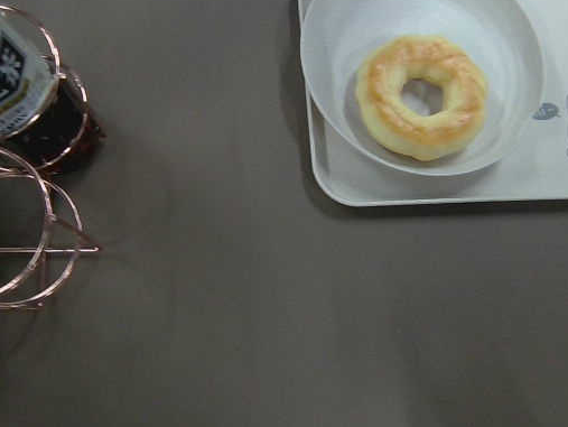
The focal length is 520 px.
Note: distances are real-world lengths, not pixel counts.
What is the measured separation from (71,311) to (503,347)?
321 mm

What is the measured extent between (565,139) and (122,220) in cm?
36.6

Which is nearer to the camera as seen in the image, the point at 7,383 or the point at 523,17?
the point at 7,383

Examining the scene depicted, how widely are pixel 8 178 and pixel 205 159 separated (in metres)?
0.150

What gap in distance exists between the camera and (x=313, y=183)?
0.413 metres

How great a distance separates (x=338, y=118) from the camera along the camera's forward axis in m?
0.415

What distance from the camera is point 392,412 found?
382mm

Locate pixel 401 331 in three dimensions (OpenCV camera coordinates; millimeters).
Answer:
(88, 88, 396)

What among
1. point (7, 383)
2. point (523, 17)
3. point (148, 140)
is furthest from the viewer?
point (523, 17)

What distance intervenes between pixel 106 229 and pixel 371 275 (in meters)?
0.203

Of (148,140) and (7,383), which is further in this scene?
(148,140)

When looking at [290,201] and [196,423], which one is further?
[290,201]

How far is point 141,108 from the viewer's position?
41.0 centimetres

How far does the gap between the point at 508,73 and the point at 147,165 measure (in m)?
0.309

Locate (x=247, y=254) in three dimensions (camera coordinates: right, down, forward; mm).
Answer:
(-28, 31, 395)

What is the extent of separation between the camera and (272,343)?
38.3cm

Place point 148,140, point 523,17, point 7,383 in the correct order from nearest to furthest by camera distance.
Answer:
point 7,383 < point 148,140 < point 523,17

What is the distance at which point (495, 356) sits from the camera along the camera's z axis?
399 mm

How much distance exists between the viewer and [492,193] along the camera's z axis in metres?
0.425

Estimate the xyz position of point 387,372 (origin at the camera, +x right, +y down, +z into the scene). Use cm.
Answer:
(7.5, 11.6, 38.8)

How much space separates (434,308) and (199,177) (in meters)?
0.205

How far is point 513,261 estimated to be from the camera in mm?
417

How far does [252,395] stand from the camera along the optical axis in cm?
37.4
